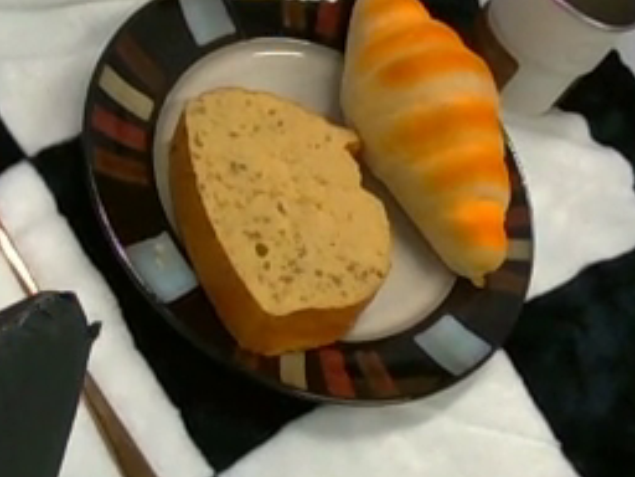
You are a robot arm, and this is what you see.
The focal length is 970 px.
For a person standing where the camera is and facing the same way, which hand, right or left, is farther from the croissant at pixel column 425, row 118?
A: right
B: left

B

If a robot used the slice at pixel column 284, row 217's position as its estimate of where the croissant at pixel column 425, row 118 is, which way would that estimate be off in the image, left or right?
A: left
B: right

A

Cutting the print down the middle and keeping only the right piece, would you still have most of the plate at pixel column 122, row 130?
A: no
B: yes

A

